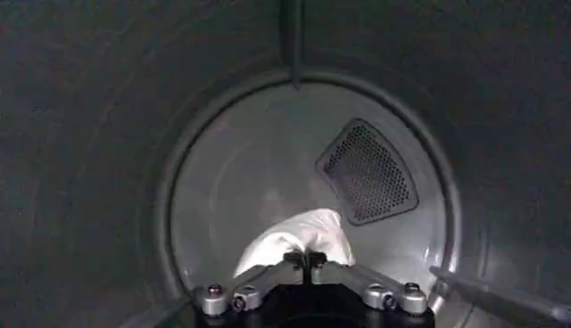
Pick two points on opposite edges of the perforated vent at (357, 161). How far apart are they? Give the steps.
Actual span ≈ 22.1 cm
Opposite edges: (340, 132), (391, 215)
Apparent span = √((391 − 340)² + (215 − 132)²) = 97 px
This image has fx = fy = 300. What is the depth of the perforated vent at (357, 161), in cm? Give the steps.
Depth = focal length × actual span / apparent span = 300 × 22.1 / 97 = 68.4 cm
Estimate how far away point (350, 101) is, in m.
0.690
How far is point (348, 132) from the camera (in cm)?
69.4
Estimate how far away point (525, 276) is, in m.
0.466
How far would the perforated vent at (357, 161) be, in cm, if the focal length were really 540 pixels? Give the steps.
Depth = focal length × actual span / apparent span = 540 × 22.1 / 97 = 123.0 cm
